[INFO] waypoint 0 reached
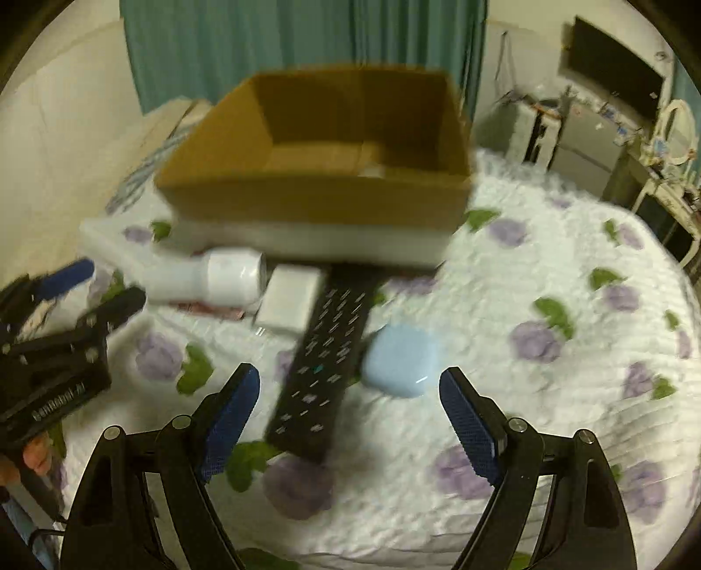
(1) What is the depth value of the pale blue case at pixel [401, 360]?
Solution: 16.5 cm
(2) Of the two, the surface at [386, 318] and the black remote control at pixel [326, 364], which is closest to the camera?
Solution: The black remote control at pixel [326, 364]
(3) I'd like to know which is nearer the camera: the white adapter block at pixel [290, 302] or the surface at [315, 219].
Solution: The surface at [315, 219]
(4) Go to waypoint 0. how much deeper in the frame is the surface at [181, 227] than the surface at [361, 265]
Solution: 4.2 cm
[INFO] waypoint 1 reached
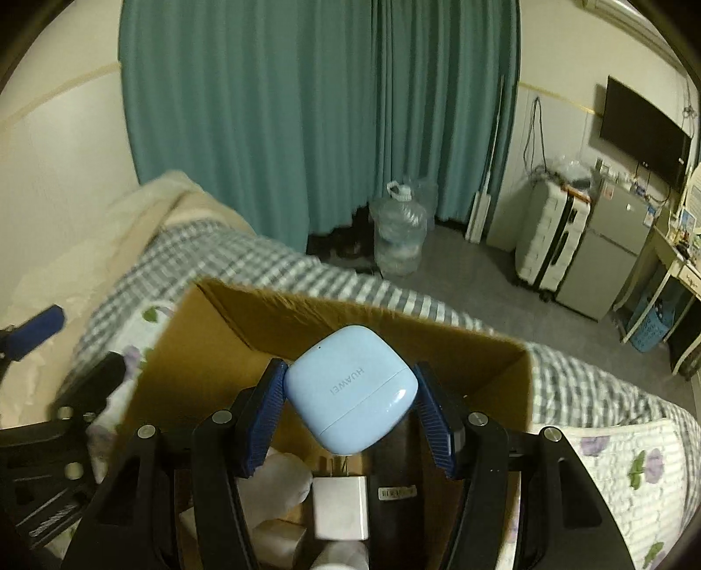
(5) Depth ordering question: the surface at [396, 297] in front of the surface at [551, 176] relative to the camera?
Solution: Yes
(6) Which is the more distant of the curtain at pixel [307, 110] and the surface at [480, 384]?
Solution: The curtain at pixel [307, 110]
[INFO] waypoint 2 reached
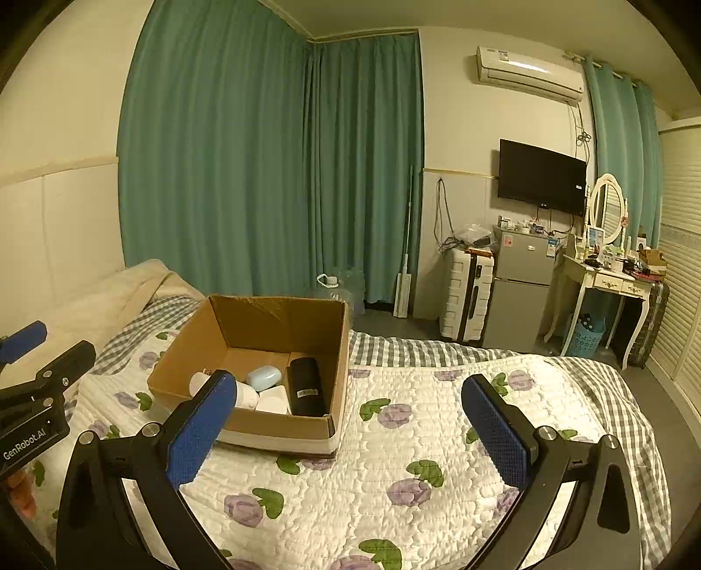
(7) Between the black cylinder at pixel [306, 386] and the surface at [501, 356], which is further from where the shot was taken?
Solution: The surface at [501, 356]
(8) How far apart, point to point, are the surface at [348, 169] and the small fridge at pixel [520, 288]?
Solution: 153.5 cm
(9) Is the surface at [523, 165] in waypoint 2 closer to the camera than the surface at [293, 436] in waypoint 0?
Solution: No
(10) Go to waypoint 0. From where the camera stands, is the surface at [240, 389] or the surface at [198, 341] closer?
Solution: The surface at [240, 389]
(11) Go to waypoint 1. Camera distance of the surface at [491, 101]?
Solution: 117.9 cm
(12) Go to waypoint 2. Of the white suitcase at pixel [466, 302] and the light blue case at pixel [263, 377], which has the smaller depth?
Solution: The light blue case
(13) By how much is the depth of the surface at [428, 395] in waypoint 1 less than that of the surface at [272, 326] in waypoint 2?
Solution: 30.6 cm
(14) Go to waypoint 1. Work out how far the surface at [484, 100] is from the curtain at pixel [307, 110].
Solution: 109.0 cm
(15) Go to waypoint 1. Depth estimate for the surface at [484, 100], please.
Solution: 119.1 cm
